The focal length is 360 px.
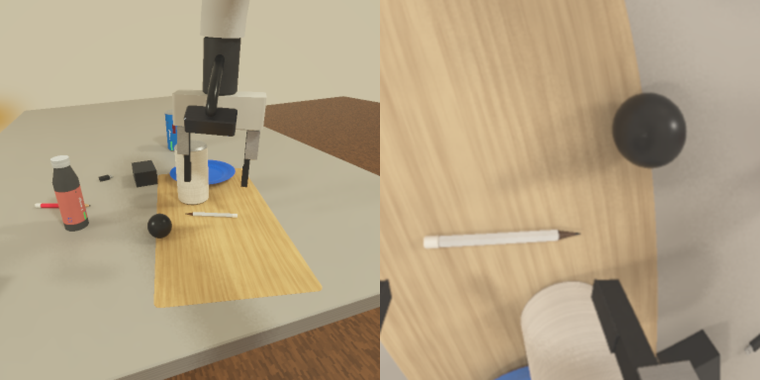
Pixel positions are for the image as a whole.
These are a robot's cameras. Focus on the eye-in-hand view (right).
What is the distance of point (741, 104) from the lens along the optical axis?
0.234m

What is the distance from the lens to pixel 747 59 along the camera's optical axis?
222 mm

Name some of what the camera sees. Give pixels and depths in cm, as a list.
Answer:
- box (698, 357): 29.2 cm
- ball (649, 130): 17.9 cm
- plug (758, 341): 34.9 cm
- pencil (496, 238): 21.7 cm

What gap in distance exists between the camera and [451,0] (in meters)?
0.165

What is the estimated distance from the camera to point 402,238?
0.681 feet

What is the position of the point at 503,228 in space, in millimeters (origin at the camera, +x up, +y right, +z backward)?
(-24, -42, -223)

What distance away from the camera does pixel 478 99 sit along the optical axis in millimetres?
189

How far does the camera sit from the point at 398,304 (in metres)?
0.225

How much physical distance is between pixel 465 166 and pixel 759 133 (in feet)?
0.698

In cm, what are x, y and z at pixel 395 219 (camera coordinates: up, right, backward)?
(-1.7, -10.7, -20.2)

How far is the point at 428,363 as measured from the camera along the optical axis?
0.254m

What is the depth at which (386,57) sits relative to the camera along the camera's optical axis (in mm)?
166
